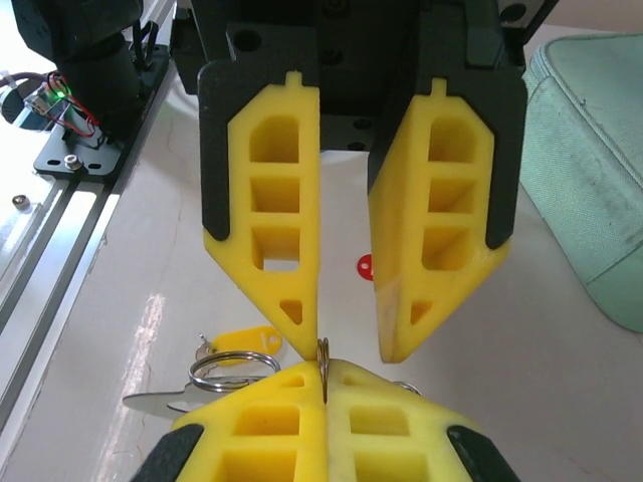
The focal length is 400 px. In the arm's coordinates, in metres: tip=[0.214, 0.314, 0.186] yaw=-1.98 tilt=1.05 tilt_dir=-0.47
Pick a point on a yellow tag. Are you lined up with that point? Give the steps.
Yellow tag: pixel (262, 338)
Where the gripper would land, going straight down: (294, 453)
Gap right in the image: about -0.024 m
Gap up in the image: about 0.071 m
Image right, in the arm's axes = (cos(yaw), sin(yaw)) = (cos(-1.98), sin(-1.98)) = (-0.398, -0.917)
Image up, in the arm's axes = (-sin(yaw), cos(yaw)) = (0.917, -0.398)
Move = gap right * image right + gap up * image up = -0.024 * (-0.398, -0.917) + 0.071 * (0.917, -0.398) = (0.075, -0.006) m
Goal = tip + move = (0.214, 0.314) + (0.075, -0.006) = (0.289, 0.308) m
Distance to move = sqrt(0.075^2 + (-0.006)^2) = 0.075 m
Lined up (within 0.02 m)? 0.075 >= 0.02, so no
